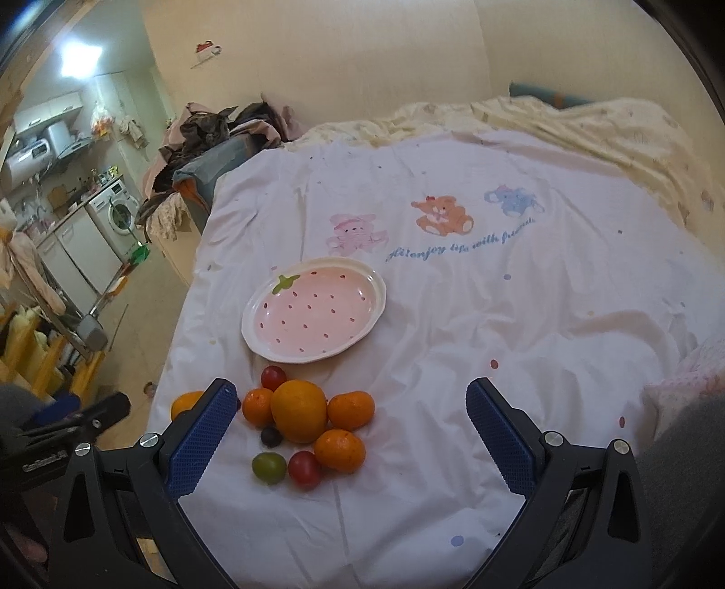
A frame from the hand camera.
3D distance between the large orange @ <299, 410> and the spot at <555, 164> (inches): 32.7
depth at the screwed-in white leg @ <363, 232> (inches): Not in frame
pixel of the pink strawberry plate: <314, 310>
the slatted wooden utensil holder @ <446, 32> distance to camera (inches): Can't see any slatted wooden utensil holder
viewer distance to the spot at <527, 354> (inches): 10.1
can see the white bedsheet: Yes
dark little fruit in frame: Yes
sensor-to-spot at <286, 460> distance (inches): 9.2
